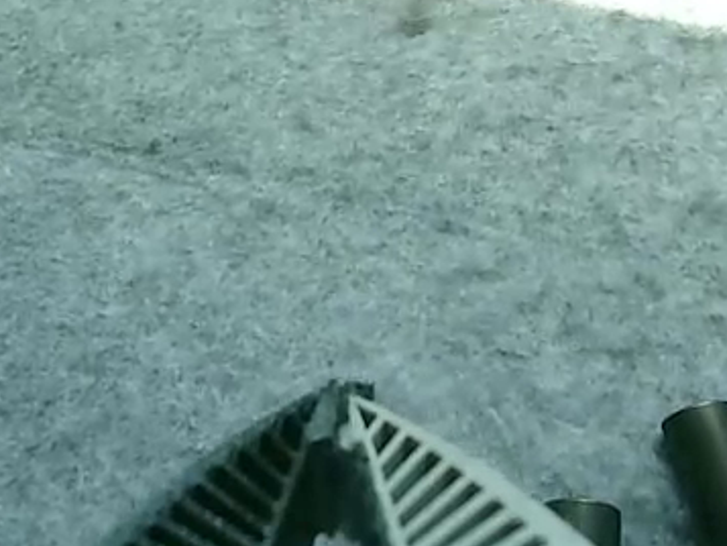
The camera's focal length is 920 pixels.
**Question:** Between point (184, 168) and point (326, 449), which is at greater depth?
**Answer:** point (184, 168)

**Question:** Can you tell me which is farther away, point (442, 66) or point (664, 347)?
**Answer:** It's point (442, 66).

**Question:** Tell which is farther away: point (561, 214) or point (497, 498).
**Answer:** It's point (561, 214).

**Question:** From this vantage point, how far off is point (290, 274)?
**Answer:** The camera is 25.5 cm from point (290, 274).

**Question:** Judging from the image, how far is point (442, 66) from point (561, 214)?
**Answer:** About 6.5 cm.

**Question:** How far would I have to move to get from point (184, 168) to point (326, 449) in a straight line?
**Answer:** roughly 16.7 cm

